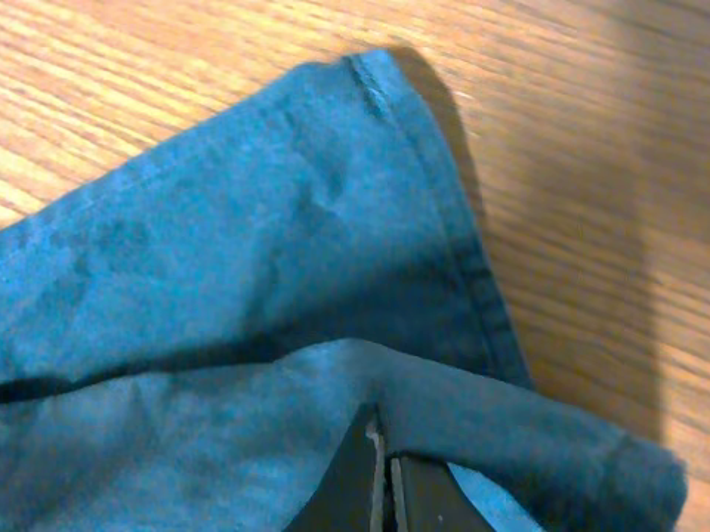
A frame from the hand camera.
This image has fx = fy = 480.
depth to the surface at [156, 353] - 7.9 inches
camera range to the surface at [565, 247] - 7.0 inches
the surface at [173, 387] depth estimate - 7.8 inches
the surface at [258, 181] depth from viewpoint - 7.6 inches
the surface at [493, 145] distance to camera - 7.2 inches
